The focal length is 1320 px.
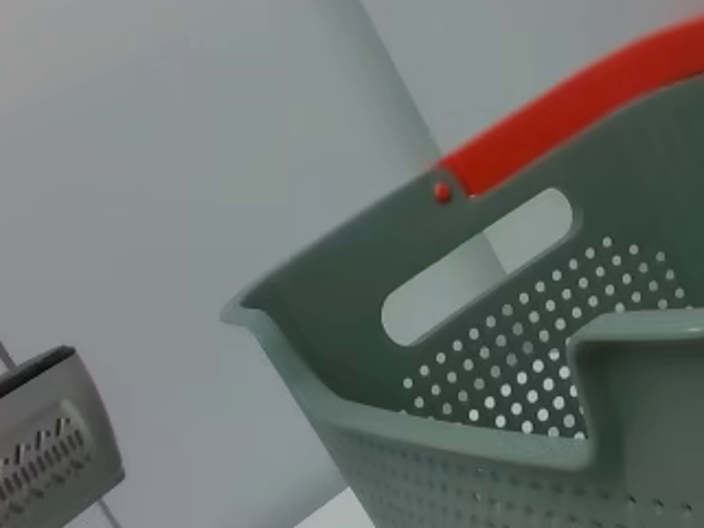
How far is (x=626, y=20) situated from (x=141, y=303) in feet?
1.162

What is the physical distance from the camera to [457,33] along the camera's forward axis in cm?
77.3

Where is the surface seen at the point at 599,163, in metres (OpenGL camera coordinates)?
(0.117, 0.048, -0.620)

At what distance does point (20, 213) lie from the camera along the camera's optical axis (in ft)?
2.649

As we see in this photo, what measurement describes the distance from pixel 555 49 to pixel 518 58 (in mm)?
35

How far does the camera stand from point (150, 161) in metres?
0.830

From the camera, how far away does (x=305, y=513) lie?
87.3cm

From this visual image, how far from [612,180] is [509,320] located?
84 mm

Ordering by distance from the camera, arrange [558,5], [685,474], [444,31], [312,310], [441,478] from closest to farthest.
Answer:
[685,474], [441,478], [312,310], [558,5], [444,31]

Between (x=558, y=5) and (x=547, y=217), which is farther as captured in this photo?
(x=547, y=217)

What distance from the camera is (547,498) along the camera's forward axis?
351mm

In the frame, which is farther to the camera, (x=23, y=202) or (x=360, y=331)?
(x=23, y=202)

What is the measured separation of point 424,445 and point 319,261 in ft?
0.637

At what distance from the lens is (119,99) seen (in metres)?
0.820

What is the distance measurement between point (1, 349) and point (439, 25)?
1.064 feet

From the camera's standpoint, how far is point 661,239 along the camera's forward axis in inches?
24.72

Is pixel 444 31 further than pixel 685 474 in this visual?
Yes

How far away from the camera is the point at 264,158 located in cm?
85.1

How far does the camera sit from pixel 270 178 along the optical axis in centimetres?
85.4

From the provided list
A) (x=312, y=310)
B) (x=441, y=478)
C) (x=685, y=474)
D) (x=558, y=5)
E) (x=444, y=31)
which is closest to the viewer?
(x=685, y=474)

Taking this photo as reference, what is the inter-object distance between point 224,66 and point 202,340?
0.173 m

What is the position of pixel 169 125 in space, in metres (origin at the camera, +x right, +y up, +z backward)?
(-0.112, 0.085, -0.831)

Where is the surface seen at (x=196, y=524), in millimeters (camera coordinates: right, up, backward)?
(-99, -166, -853)
